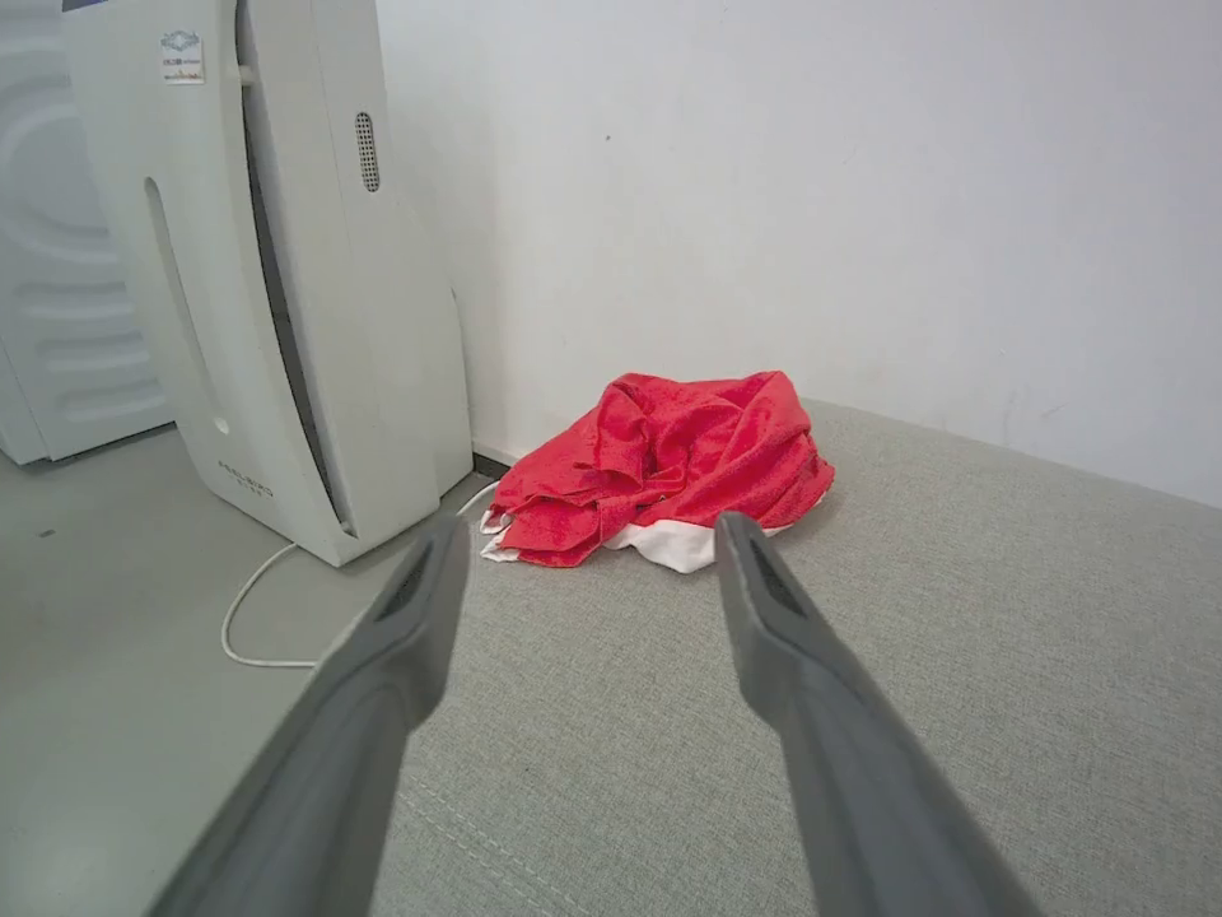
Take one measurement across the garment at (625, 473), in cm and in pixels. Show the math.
True span ≈ 21.6 cm
Edge pixels: (504, 476), (832, 469)
Span in the image = √((832 − 504)² + (476 − 469)²) = 328 px
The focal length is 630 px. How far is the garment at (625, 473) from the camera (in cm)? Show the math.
Distance from the camera = focal length × true span ÷ span in the image = 630 × 21.6 ÷ 328 = 41.5 cm
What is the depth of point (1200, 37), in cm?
46.5
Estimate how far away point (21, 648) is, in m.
0.778
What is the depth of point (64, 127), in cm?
100.0
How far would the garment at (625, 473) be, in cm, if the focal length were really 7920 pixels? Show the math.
Distance from the camera = focal length × true span ÷ span in the image = 7920 × 21.6 ÷ 328 = 521.6 cm
